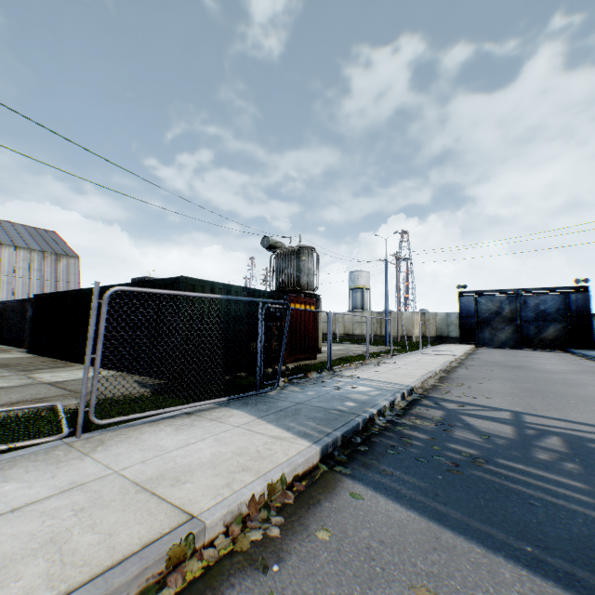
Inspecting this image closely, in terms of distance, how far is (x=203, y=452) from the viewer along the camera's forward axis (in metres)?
3.79

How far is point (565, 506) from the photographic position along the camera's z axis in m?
3.12

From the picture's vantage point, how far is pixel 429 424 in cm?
571

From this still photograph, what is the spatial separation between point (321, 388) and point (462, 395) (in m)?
3.99

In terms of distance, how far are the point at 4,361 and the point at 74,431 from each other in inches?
442

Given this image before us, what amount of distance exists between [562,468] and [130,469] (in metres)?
5.47

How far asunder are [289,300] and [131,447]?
945 cm

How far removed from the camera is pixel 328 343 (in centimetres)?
1040

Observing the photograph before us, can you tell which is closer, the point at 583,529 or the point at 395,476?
the point at 583,529

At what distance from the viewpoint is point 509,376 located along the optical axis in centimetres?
1181

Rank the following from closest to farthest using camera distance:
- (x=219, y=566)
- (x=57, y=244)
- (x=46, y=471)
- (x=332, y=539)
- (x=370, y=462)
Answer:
(x=219, y=566) → (x=332, y=539) → (x=46, y=471) → (x=370, y=462) → (x=57, y=244)

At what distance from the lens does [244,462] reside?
3.53 meters

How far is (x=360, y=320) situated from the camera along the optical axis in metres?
37.5

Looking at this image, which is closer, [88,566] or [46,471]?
[88,566]

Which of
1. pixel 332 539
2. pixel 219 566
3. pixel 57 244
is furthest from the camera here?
pixel 57 244

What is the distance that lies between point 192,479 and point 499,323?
122ft

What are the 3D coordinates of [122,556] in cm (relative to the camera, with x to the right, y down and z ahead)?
(-122, 180, 207)

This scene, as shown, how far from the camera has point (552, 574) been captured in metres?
2.24

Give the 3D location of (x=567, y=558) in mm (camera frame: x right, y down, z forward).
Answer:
(2181, 2106, 2402)

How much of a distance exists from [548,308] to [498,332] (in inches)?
194

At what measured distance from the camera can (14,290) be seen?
37.7m

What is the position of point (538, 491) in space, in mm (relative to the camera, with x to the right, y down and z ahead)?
(2758, 2216, 3400)

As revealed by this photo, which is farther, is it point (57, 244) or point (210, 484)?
point (57, 244)
